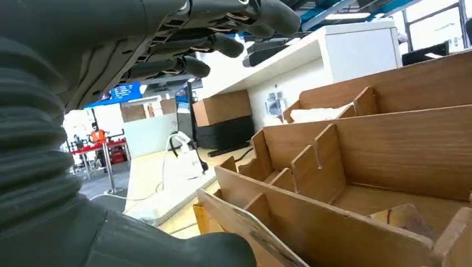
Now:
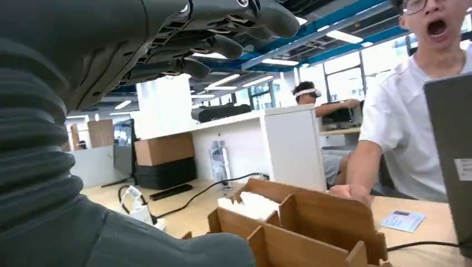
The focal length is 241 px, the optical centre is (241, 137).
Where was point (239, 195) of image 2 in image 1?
[289, 114]
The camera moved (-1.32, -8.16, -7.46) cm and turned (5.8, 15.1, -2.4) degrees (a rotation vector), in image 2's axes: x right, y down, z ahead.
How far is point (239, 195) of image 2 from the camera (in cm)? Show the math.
Same point in image 1: (289, 114)
Lens distortion: small
With the camera's turn undone = (289, 114) rotated by (-5.8, -15.1, 2.4) degrees = (225, 139)
Shift in y = 139 - 195 = -56 px
Pixels from centre = 139 - 137 = 2 px
Depth = (focal length · move down - pixels from centre · move ahead) / shift = (241 · (-8.16) - 2 · (-7.46)) / (-56) = (-1966.56 - (-14.92)) / (-56) = -1951.64 / (-56) = 34.9 cm
